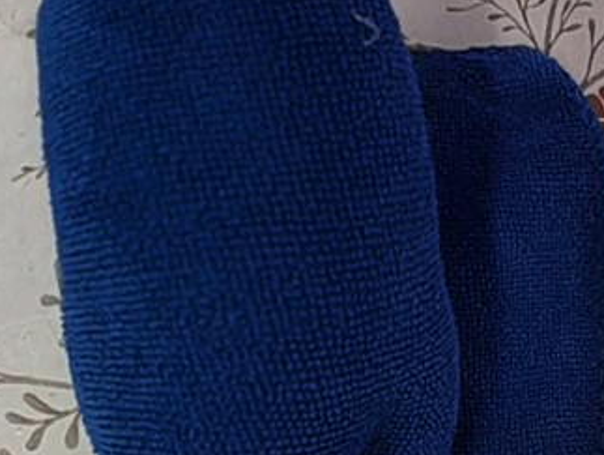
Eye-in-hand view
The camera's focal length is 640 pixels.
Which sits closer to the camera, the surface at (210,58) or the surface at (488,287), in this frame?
the surface at (210,58)
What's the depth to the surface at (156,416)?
7.1 centimetres
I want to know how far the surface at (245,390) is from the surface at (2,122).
9.8 centimetres
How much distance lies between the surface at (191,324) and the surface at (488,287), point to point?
6.8 centimetres
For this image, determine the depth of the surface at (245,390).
7.0 centimetres
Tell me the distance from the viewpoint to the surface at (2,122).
13.4 centimetres
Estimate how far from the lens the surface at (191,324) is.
7.0 centimetres
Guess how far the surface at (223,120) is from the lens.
7.1 centimetres
